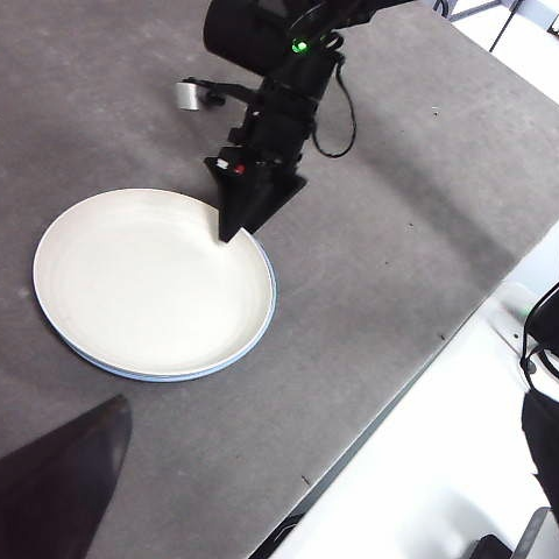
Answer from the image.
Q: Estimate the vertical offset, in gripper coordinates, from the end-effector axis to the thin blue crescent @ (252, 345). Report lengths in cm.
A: down 15.1 cm
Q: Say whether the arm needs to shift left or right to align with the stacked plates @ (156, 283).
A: left
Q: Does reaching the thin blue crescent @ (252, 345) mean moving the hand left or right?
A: left
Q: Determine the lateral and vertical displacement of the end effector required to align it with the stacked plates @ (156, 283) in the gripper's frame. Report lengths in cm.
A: left 16.3 cm, then down 10.6 cm
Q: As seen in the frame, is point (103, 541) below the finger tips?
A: yes
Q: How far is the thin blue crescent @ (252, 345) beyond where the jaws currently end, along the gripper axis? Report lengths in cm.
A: around 32.2 cm
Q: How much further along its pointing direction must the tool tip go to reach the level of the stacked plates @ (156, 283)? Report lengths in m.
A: around 0.360 m
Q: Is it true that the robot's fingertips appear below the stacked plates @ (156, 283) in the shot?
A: yes
